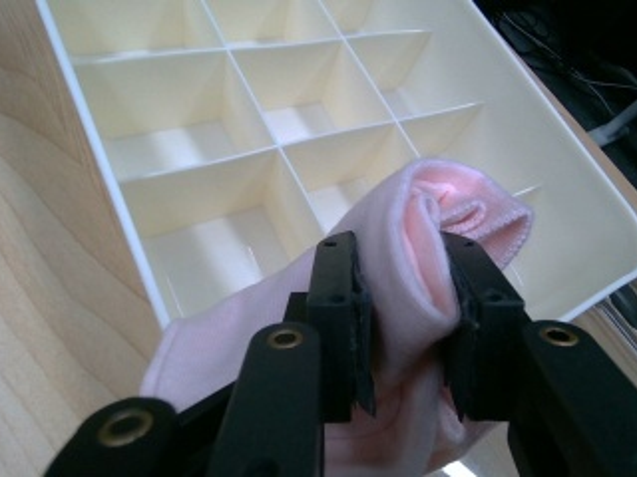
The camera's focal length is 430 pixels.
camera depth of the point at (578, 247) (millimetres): 205
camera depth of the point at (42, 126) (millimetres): 218
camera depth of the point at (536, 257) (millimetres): 227
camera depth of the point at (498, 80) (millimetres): 223
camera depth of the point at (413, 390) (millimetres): 84
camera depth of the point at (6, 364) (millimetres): 171
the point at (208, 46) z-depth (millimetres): 227
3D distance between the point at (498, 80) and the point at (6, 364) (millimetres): 255
